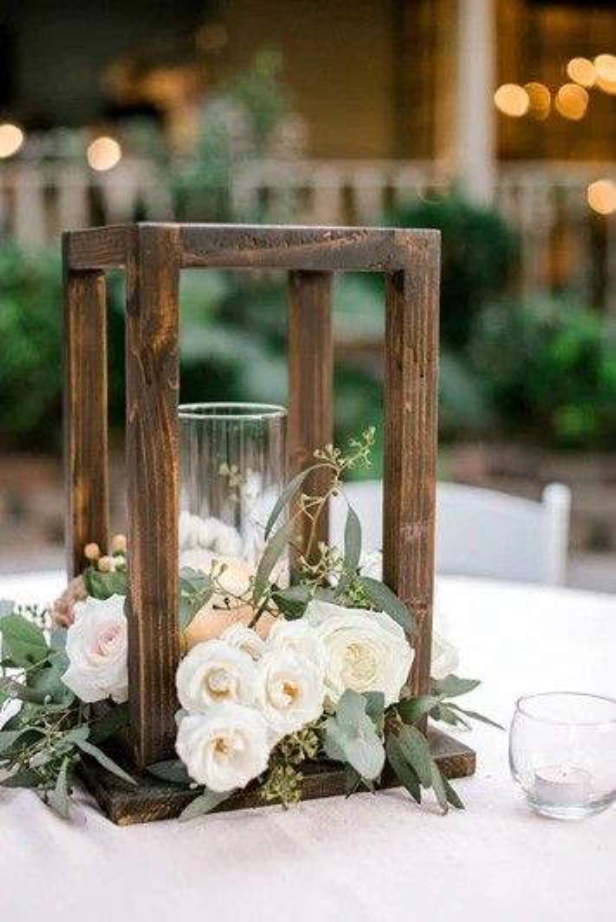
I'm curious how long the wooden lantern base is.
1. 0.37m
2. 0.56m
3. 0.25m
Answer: 3.
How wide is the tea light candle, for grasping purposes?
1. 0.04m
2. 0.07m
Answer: 1.
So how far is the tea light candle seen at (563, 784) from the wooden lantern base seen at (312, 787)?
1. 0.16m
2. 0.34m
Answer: 1.
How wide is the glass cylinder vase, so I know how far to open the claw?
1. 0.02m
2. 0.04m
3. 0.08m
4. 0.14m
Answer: 3.
